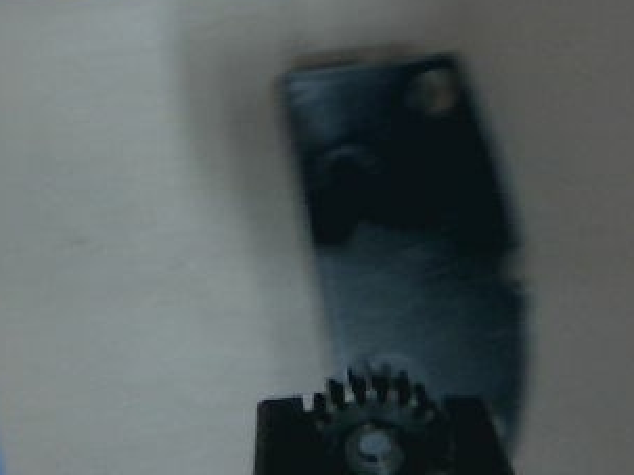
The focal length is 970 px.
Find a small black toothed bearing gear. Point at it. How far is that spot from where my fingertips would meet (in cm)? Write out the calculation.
Where the fingertips would meet: at (371, 458), depth ≈ 16.0 cm
Small black toothed bearing gear: at (381, 430), depth ≈ 14.3 cm
Ahead = object depth - fingertip depth = 14.3 - 16.0 = -1.7 cm
Right of the fingertips ≈ 0.0 cm
Down from the fingertips ≈ -1.0 cm
Distance = √(ahead² + right² + down²) = √((-1.7)² + 0.0² + (-1.0)²) = 2.0 cm
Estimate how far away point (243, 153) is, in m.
0.18
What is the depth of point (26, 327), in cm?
19.8
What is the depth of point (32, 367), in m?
0.20
